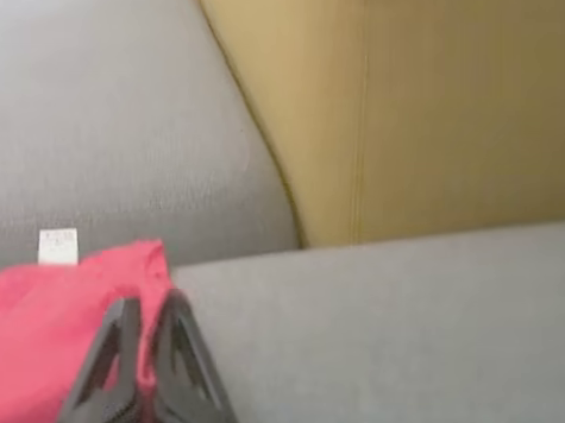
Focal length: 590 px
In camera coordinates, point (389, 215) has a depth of 49.2cm.
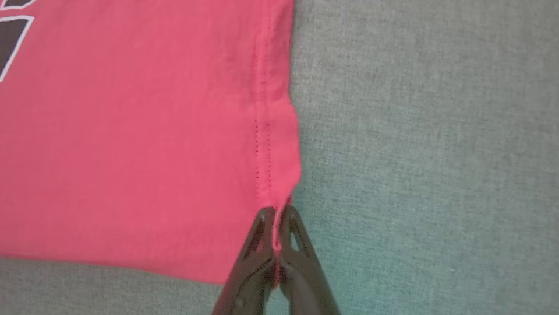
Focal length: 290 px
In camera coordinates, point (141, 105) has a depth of 14.5cm.
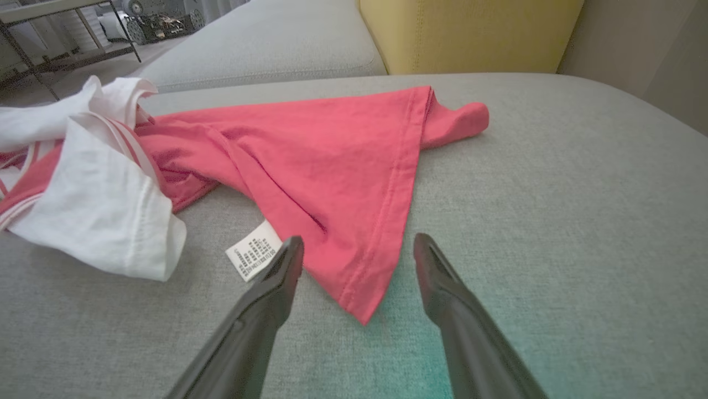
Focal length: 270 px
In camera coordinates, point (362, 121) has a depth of 23.0cm.
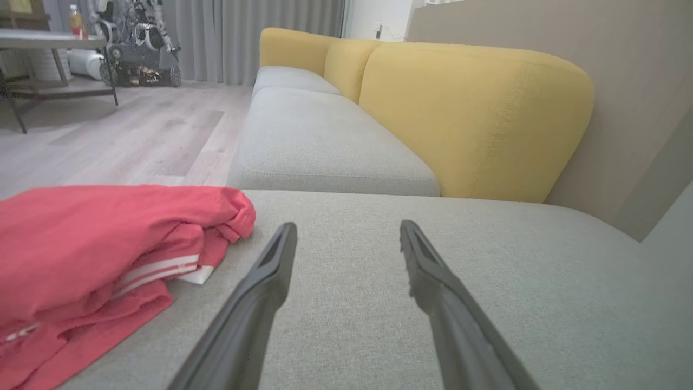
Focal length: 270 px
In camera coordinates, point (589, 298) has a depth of 32.6cm.
